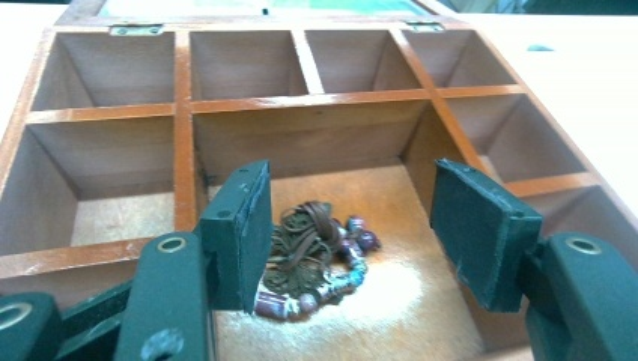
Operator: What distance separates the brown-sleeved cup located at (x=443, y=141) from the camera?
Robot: not found
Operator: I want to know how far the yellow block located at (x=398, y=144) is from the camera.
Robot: no yellow block in this image
